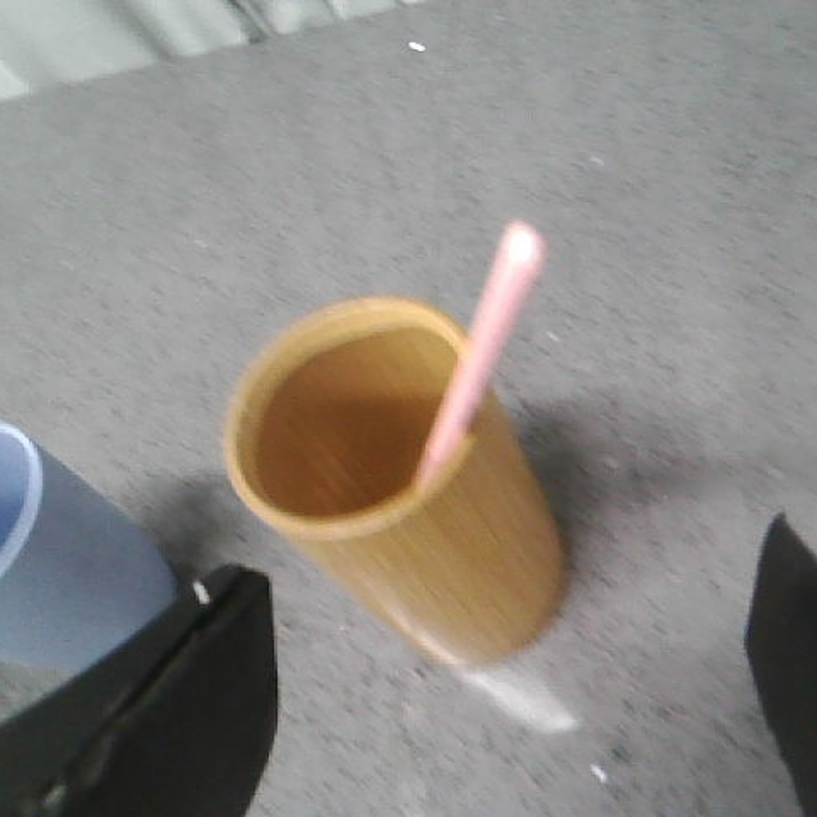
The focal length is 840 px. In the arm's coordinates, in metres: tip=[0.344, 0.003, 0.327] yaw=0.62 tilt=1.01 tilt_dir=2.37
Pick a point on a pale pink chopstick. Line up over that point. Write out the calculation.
Pale pink chopstick: pixel (477, 351)
Going straight down, the gripper lands: below the picture
Gap right in the picture ≈ -0.018 m
Gap up in the picture ≈ 0.080 m
Picture right, in the arm's axes = (cos(yaw), sin(yaw)) = (cos(0.62), sin(0.62)) = (0.814, 0.581)
Picture up, in the arm's axes = (-sin(yaw), cos(yaw)) = (-0.581, 0.814)
Move = gap right * picture right + gap up * picture up = -0.018 * (0.814, 0.581) + 0.080 * (-0.581, 0.814) = (-0.061, 0.055) m
New position = tip + move = (0.344, 0.003) + (-0.061, 0.055) = (0.283, 0.058) m
Length of the move = sqrt((-0.061)^2 + 0.055^2) = 0.082 m
Lined up before moving (within 0.02 m)? 0.082 >= 0.02, so no
